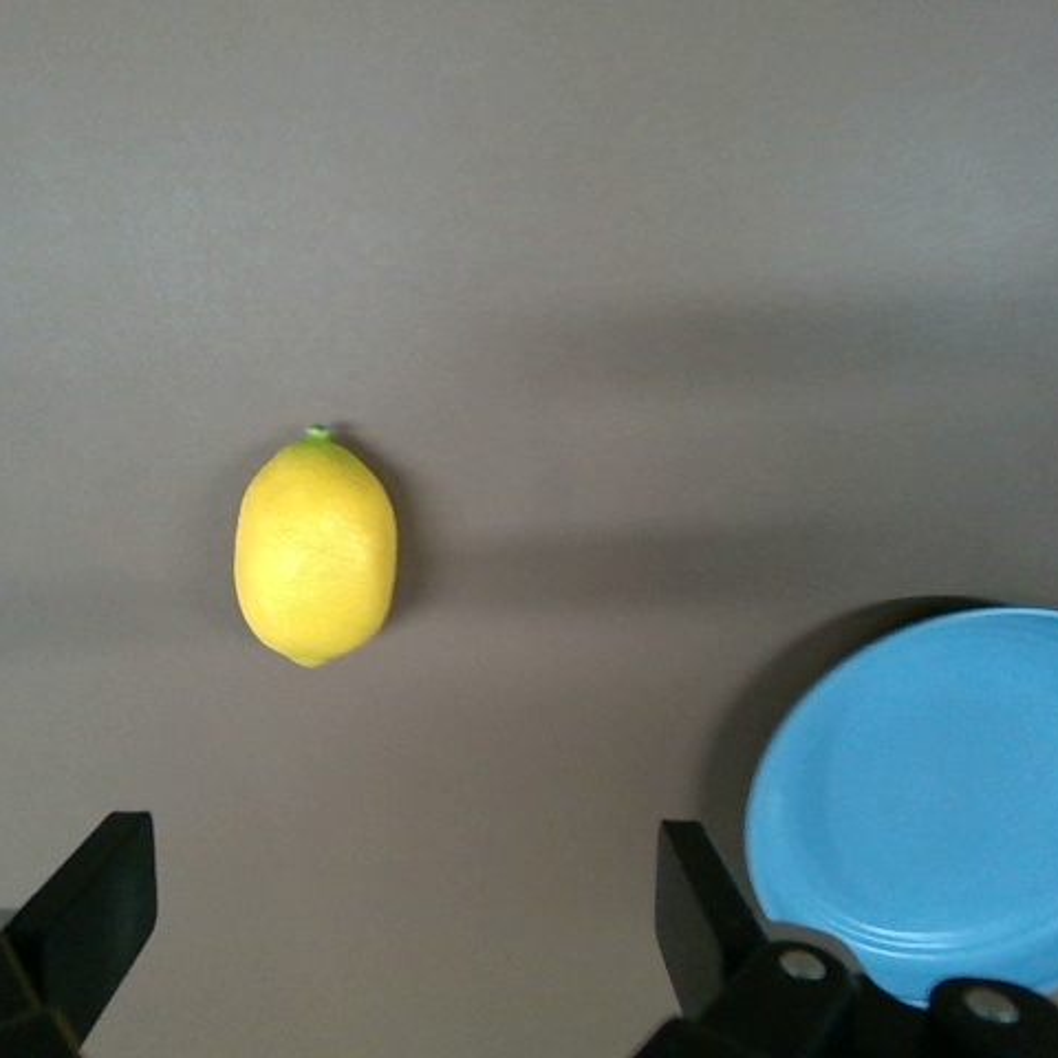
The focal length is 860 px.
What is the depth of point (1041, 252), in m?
0.330
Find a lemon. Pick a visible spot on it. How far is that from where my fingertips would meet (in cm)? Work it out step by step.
Where the fingertips would meet: pixel (407, 861), depth ≈ 16.4 cm
Lemon: pixel (314, 541), depth ≈ 31.3 cm
Forward = object depth - fingertip depth = 31.3 - 16.4 = 14.9 cm
Right of the fingertips ≈ -4.3 cm
Down from the fingertips ≈ -6.1 cm
Total distance = √(forward² + right² + down²) = √(14.9² + (-4.3)² + (-6.1)²) = 16.7 cm
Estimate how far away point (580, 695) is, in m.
0.387
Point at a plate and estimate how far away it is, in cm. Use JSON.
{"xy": [955, 794], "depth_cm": 38.5}
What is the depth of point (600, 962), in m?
0.425
